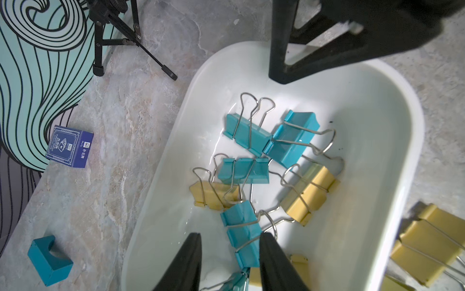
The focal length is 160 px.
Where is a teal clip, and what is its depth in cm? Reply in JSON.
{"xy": [251, 169], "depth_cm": 17.1}
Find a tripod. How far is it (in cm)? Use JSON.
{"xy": [104, 9], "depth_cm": 21.3}
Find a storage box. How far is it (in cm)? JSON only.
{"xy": [70, 143], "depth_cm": 28.2}
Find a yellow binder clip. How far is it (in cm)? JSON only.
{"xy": [420, 238], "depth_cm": 12.2}
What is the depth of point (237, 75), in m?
0.16
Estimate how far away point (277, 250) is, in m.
0.08
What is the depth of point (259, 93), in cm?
18.5
